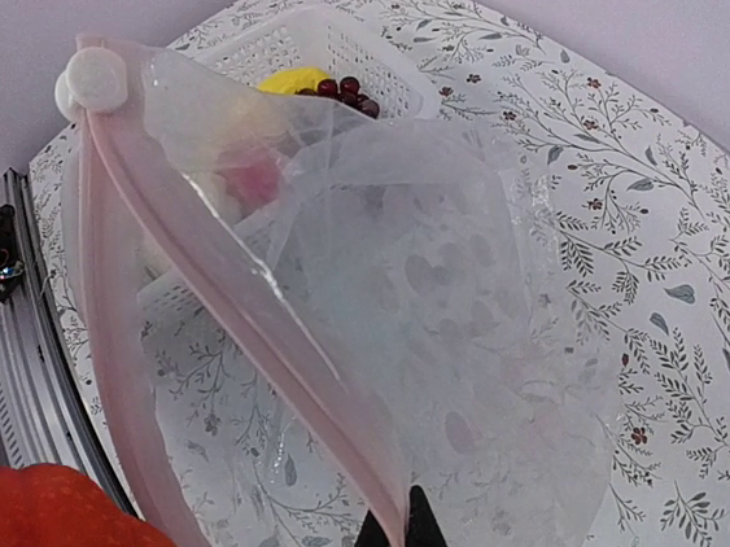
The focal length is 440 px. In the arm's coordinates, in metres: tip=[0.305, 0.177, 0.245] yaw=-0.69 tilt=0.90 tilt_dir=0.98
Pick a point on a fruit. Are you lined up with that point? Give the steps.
Fruit: at (349, 84)
Where the gripper would land if lowered vertically: (440, 483)
Error right in the image ~ -0.062 m
Error up in the image ~ 0.353 m
Image right, in the arm's axes = (cos(yaw), sin(yaw)) = (cos(-0.69), sin(-0.69)) = (0.771, -0.637)
Image up, in the arm's axes = (-sin(yaw), cos(yaw)) = (0.637, 0.771)
Move = error right * image right + error up * image up = -0.062 * (0.771, -0.637) + 0.353 * (0.637, 0.771) = (0.177, 0.312) m
Goal = tip + move = (0.305, 0.177) + (0.177, 0.312) = (0.482, 0.489) m
Distance to move = sqrt(0.177**2 + 0.312**2) = 0.359 m
Lined up (within 0.02 m)? 0.359 >= 0.02, so no
